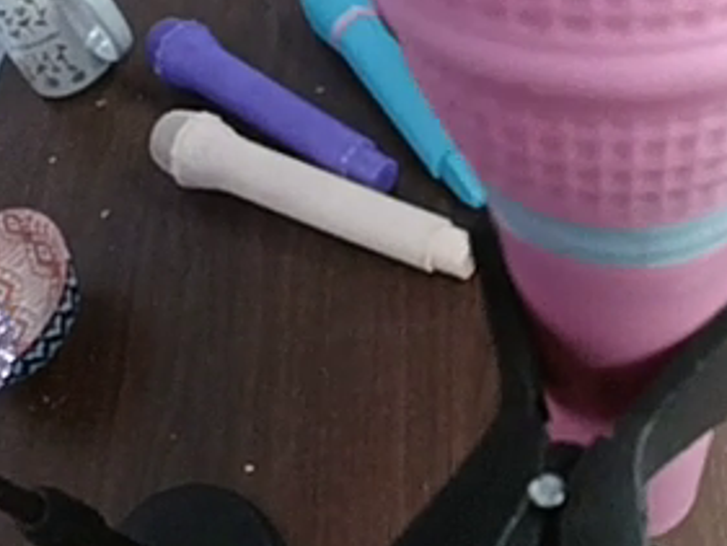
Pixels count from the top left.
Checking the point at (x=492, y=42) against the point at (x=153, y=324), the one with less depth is the point at (x=492, y=42).
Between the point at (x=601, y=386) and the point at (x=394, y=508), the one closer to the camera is the point at (x=601, y=386).
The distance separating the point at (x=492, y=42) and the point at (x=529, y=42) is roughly 3 mm.
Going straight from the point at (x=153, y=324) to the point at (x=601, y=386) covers 454 mm.
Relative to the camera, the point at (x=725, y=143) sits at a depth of 64 mm.
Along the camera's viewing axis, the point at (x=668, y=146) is 64 mm out.
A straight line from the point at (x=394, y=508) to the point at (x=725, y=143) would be 389 mm long.
